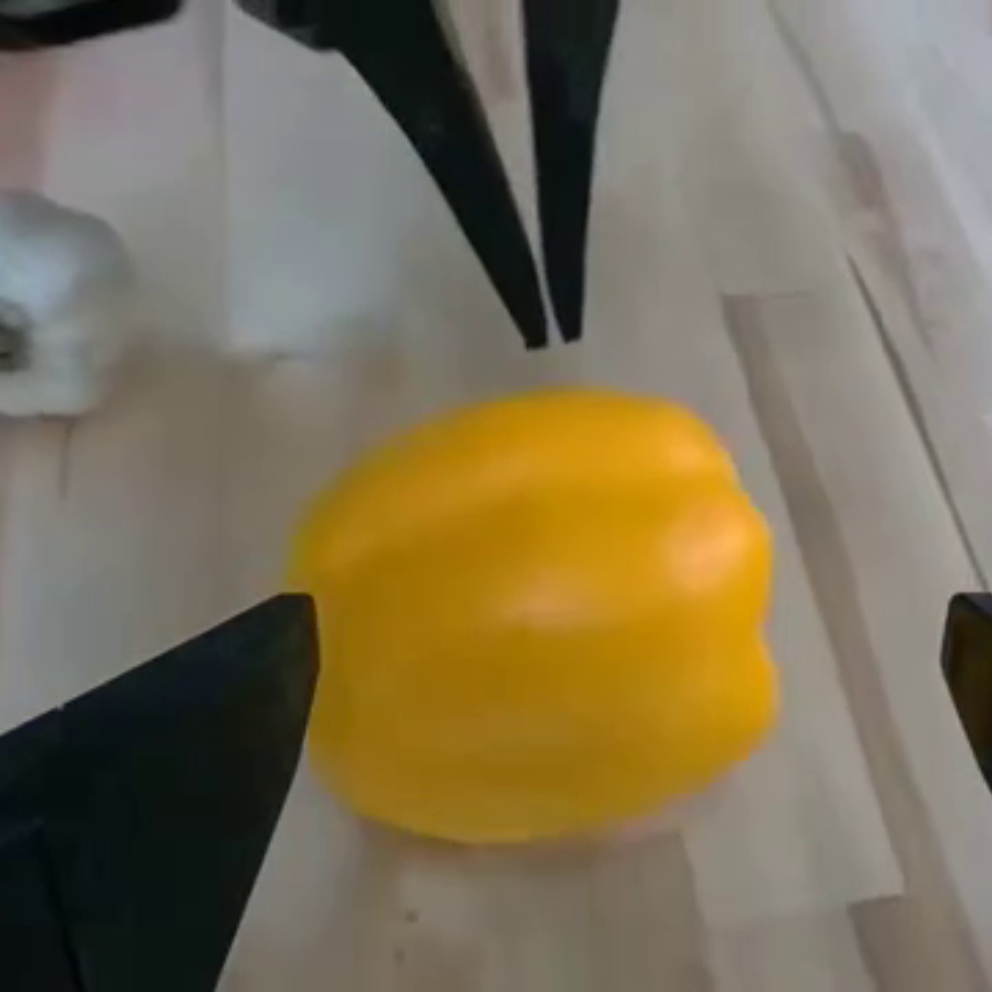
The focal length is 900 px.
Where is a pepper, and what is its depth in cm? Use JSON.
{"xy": [626, 657], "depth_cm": 13.1}
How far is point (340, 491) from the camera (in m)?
0.147
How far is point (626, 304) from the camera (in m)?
0.246
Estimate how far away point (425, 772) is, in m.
0.138
